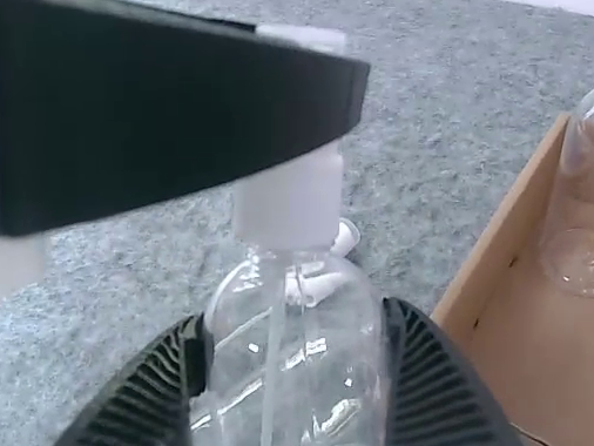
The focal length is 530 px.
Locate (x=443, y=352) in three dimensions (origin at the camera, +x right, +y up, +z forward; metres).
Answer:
(0.030, -0.026, 0.108)

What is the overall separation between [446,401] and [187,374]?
0.052m

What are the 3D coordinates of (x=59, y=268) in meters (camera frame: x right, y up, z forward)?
(-0.151, -0.029, 0.346)

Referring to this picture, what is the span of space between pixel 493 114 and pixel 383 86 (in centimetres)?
9.9

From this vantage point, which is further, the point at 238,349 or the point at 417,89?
the point at 417,89

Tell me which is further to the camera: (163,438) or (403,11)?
(403,11)

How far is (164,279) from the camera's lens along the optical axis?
0.320 metres

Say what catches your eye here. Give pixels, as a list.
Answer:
- clear bottle [289, 400]

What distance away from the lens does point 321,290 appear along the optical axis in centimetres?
12.4

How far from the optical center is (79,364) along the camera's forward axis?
296mm

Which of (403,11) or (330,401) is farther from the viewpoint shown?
(403,11)

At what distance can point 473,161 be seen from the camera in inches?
15.16

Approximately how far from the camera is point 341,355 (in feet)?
0.412

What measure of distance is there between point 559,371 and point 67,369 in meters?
0.264

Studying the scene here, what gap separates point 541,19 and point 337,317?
470 millimetres

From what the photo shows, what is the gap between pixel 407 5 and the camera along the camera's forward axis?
1.783 ft

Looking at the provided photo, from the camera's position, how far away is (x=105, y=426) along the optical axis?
90 mm

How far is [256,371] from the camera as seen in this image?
0.411 feet
